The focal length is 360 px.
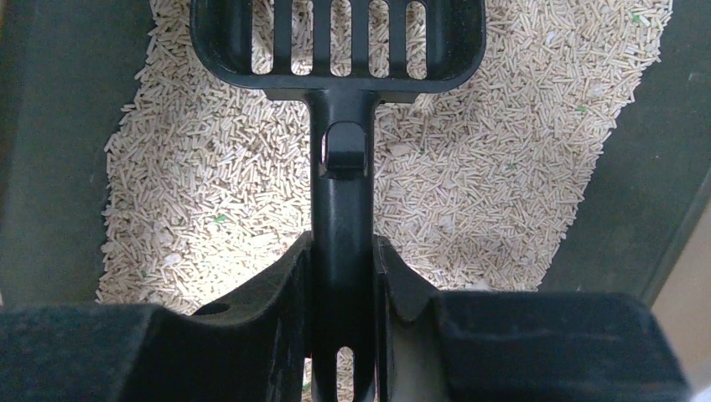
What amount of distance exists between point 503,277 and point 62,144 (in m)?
0.21

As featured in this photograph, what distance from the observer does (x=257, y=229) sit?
0.18 metres

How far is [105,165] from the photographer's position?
6.33 inches

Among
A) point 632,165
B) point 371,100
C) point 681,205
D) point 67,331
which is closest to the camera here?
point 67,331

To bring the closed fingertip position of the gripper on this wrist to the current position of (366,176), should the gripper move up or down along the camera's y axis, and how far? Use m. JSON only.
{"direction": "up", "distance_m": 0.026}

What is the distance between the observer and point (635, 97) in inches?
7.04

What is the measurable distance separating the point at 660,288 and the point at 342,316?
0.449 feet

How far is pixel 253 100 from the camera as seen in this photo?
0.541 ft

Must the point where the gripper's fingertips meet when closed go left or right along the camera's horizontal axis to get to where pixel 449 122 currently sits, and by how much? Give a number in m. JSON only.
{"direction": "right", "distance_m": 0.049}

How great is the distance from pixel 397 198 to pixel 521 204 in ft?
0.23

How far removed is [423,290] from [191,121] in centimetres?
13.1

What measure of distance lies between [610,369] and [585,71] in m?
0.19

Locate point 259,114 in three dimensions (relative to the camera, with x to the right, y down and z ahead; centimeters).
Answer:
(-4.7, -3.9, 16.6)

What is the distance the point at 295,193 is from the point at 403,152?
0.186 feet

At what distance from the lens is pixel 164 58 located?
0.510 ft

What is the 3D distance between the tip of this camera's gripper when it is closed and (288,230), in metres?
0.04

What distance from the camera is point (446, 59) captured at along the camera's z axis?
5.46 inches

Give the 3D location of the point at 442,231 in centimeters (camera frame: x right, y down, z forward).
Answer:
(4.3, 1.7, 19.4)

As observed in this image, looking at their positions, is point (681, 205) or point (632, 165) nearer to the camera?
point (681, 205)

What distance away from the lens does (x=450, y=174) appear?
18.7 centimetres

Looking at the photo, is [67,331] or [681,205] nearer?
[67,331]

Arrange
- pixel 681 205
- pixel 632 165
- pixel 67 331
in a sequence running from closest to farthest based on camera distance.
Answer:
pixel 67 331 → pixel 681 205 → pixel 632 165

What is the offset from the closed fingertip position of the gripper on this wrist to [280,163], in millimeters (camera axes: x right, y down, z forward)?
(-33, -35, 22)

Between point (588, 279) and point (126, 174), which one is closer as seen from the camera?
point (126, 174)

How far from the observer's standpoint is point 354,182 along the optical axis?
0.389ft

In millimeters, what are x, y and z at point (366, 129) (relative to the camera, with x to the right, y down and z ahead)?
(2, -23, 120)

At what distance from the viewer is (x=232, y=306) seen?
0.08 m
